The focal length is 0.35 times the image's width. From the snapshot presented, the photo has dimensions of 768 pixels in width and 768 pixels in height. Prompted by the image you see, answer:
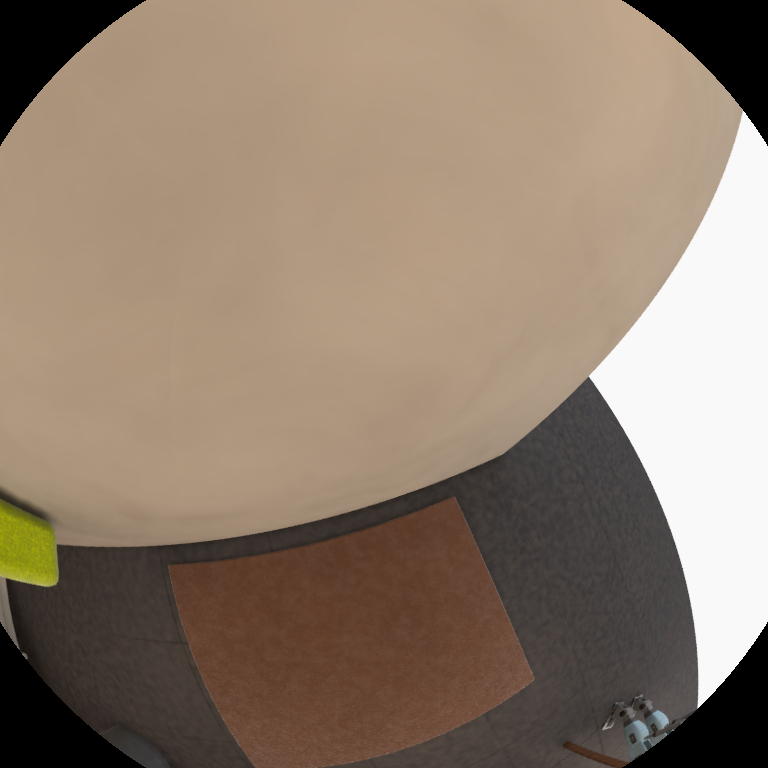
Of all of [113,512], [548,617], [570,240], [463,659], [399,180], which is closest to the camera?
[399,180]

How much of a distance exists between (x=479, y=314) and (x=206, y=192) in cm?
30.7

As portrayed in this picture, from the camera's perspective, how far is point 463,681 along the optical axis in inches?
25.53

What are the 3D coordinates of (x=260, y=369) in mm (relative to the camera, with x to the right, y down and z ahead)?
(-127, -15, 261)

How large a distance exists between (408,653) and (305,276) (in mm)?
1350

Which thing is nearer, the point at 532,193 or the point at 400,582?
the point at 532,193

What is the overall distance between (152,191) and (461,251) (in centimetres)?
25.4

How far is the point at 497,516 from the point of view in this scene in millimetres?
1207

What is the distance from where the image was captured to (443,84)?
9.7cm

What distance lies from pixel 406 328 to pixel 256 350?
0.16 metres

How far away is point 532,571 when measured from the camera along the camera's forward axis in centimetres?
102.7

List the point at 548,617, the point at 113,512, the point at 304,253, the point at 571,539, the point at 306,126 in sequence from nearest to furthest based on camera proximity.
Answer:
the point at 306,126, the point at 304,253, the point at 113,512, the point at 548,617, the point at 571,539

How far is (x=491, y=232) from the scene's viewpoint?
0.714ft

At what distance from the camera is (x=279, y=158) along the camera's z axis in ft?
0.39

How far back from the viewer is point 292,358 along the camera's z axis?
26.6 centimetres

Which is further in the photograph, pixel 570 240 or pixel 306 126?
pixel 570 240

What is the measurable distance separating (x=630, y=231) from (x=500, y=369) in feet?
1.16

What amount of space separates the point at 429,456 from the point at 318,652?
0.97 metres

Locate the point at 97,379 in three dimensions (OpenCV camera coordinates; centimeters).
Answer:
(-29.2, -0.5, 16.7)

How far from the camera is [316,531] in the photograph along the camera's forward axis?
106.1 cm

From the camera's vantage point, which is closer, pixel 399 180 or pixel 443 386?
pixel 399 180

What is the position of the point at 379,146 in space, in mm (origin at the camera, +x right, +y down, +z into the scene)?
(-3, -155, 131)

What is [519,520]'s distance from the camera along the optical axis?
3.938ft
